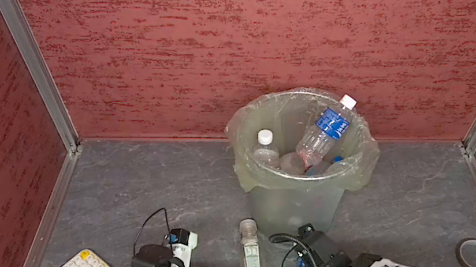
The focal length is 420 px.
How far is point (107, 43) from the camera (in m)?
1.021
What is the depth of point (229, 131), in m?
0.869
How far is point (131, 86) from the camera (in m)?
1.124
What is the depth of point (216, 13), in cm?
94.9
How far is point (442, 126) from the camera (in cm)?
122.5
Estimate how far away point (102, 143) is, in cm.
124.5
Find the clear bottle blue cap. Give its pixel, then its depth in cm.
(315, 172), 94.4 cm
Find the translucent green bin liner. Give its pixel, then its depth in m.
(282, 140), 1.030 m
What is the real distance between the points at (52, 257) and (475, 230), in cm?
104.6
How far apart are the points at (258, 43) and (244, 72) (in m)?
0.093
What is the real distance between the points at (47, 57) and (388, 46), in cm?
85.5
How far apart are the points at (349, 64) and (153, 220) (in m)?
0.636
